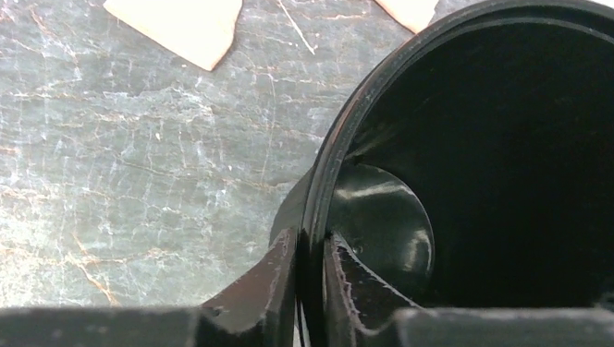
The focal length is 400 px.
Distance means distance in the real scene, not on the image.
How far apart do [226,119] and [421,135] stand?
0.727ft

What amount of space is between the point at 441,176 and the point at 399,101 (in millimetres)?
85

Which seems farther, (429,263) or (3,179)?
(3,179)

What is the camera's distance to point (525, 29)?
176mm

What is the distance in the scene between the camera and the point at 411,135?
23.8 centimetres

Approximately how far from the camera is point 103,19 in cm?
37.9

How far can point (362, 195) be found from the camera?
0.266m

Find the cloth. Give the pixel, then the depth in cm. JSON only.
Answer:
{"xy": [178, 7], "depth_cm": 39.7}

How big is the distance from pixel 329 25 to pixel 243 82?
0.123 m

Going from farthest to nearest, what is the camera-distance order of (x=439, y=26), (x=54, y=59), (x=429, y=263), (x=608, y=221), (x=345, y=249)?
(x=54, y=59) > (x=429, y=263) > (x=608, y=221) > (x=439, y=26) > (x=345, y=249)

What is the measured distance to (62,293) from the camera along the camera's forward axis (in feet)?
1.095

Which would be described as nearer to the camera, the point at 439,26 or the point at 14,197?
the point at 439,26

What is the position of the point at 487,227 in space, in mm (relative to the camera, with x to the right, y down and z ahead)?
(120, 36, 261)

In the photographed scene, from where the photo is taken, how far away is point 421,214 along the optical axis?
278 mm

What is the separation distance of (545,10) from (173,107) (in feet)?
1.036

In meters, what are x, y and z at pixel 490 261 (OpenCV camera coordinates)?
(0.122, 0.059, 0.259)

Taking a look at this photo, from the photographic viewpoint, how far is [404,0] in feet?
1.566

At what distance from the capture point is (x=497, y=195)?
0.253 m
